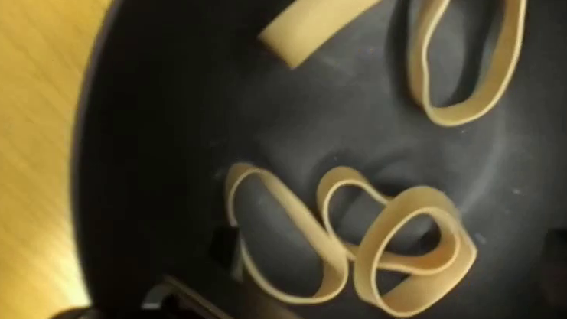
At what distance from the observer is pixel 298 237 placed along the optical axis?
188mm

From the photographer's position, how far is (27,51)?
0.166m

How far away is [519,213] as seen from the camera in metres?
0.196

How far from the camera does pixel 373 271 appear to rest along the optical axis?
187 mm

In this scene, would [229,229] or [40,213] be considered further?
[40,213]

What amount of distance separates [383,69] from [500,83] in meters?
0.038

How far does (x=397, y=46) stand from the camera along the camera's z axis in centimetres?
17.9

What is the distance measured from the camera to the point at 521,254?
0.196 metres

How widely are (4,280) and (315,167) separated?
0.109 m

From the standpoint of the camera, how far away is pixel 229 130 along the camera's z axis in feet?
0.560

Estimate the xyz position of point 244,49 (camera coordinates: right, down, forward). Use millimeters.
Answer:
(-11, -32, 164)

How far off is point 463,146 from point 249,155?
2.96 inches

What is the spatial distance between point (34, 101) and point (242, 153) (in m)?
0.065

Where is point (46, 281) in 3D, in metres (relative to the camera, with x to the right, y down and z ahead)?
(-0.079, 0.041, 0.187)

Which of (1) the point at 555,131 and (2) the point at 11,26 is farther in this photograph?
(1) the point at 555,131

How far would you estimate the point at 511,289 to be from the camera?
19.5 cm
